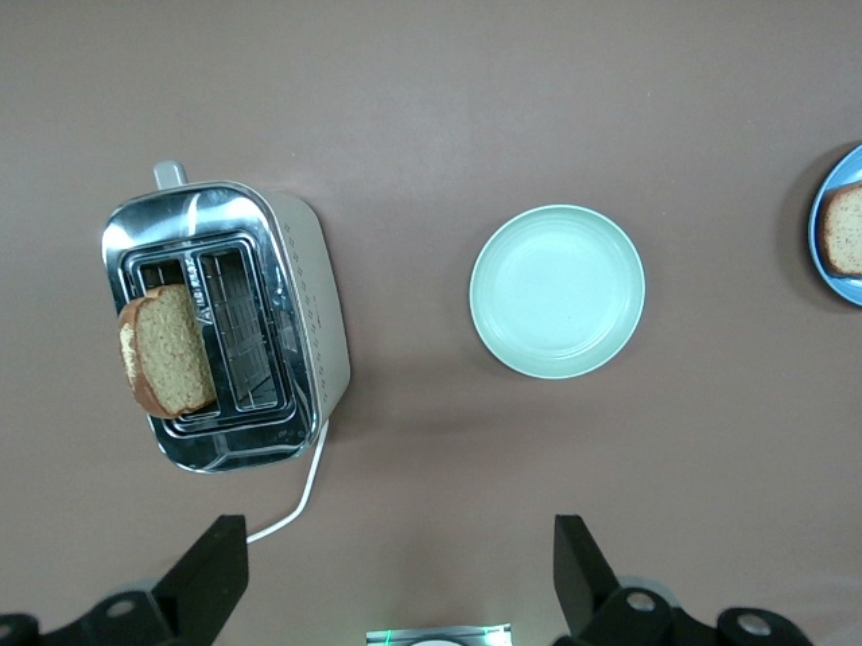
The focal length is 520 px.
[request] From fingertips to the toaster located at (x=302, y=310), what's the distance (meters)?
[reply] I'd put it at 0.313 meters.
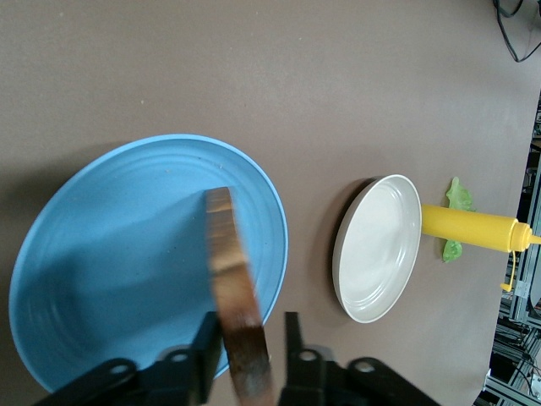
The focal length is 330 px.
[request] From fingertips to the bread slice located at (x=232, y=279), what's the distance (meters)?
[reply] I'd put it at 0.030 meters.
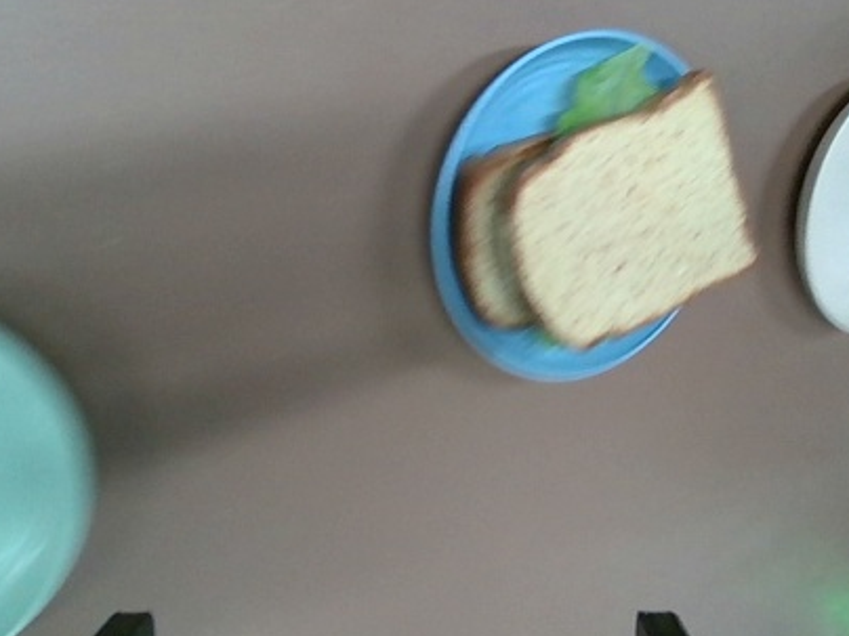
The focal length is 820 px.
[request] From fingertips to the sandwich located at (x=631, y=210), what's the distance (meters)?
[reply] I'd put it at 0.316 meters.
